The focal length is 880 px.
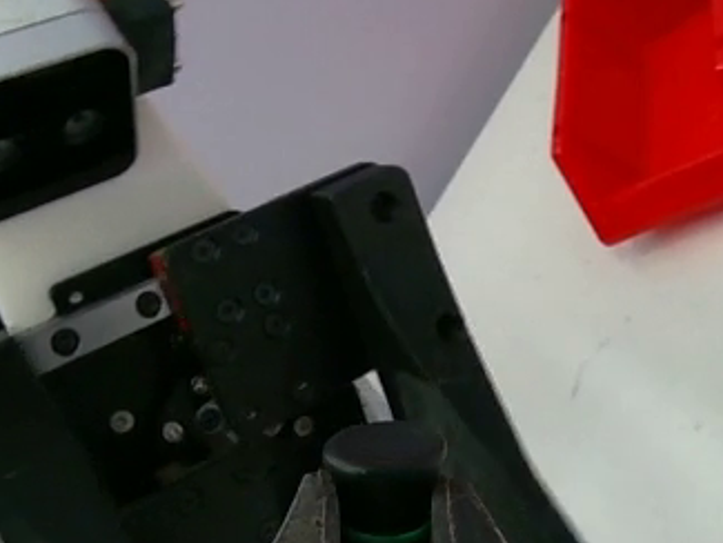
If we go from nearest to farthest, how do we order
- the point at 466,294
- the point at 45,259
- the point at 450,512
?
the point at 450,512, the point at 45,259, the point at 466,294

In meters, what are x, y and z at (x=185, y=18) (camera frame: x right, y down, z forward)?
(-0.131, -0.187, 0.680)

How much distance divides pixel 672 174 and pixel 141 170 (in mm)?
366

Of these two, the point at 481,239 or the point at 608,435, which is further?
the point at 481,239

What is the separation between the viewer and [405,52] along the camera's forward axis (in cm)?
74.5

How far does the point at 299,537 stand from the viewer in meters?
0.109

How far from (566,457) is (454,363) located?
1.159 feet

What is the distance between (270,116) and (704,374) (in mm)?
410

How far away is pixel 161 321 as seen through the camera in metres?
0.198

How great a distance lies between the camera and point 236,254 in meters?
0.203

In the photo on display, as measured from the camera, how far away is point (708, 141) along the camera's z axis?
53.4 cm

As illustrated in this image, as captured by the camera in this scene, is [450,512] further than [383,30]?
No

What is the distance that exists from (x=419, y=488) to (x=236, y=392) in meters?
0.078

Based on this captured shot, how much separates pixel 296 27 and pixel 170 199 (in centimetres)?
53.3

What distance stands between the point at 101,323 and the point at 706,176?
38.3cm

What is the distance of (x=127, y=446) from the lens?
0.637 ft

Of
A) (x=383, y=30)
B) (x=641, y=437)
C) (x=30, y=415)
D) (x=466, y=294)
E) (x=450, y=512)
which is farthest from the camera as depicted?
(x=383, y=30)

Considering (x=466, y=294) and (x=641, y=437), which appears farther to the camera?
(x=466, y=294)

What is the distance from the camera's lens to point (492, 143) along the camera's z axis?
0.728m

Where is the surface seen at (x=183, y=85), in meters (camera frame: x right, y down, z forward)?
(-0.137, -0.142, 0.699)

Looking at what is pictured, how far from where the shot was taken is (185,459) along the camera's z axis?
0.198 m

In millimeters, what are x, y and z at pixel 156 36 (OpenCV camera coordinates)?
(-41, -47, 185)

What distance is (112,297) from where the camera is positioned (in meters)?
0.197
